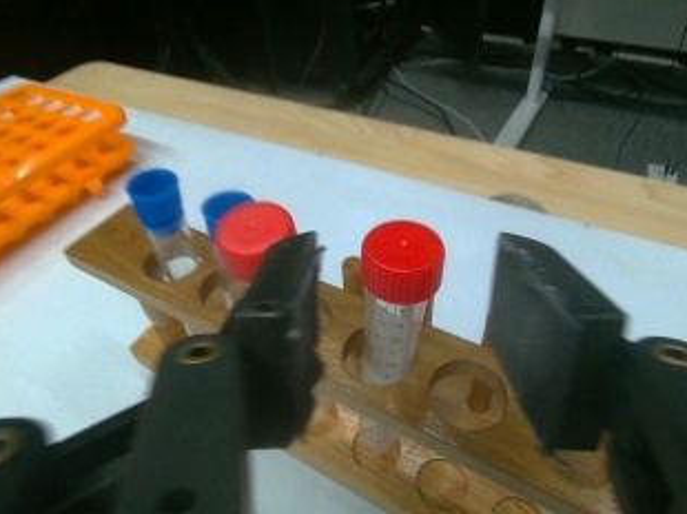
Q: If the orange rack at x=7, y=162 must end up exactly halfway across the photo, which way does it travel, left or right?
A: right
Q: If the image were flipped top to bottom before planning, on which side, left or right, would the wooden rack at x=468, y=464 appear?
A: right
